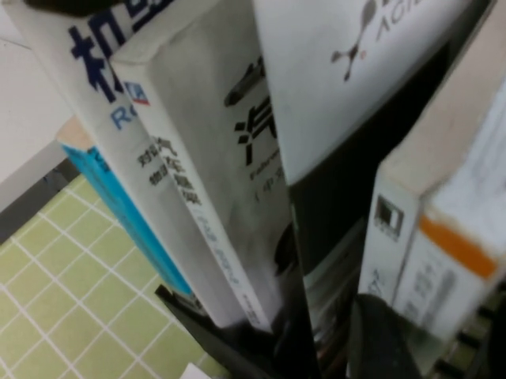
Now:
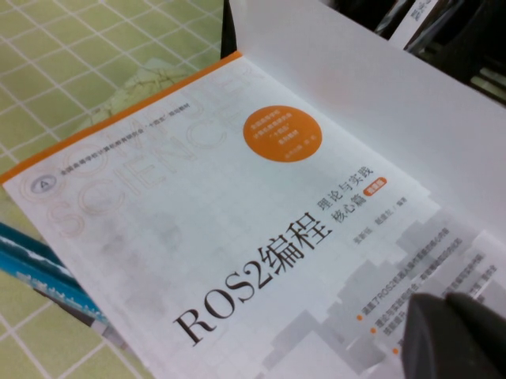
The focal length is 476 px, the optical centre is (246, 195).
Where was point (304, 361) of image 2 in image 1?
out of view
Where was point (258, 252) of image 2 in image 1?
out of view
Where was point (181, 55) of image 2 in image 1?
[166, 319]
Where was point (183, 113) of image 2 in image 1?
out of view
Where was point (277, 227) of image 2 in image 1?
out of view
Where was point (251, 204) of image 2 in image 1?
out of view
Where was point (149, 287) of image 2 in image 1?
out of view
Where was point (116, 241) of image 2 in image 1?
out of view
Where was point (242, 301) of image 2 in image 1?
out of view
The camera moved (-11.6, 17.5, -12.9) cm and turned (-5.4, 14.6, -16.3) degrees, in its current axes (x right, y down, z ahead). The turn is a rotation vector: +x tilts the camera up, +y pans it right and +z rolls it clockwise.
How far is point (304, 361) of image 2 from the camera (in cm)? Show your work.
In image 1: out of view, so can't triangulate
Estimated depth ≈ 21.9 cm
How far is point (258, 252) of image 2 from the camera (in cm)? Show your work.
In image 1: out of view, so can't triangulate
Estimated depth ≈ 24.9 cm
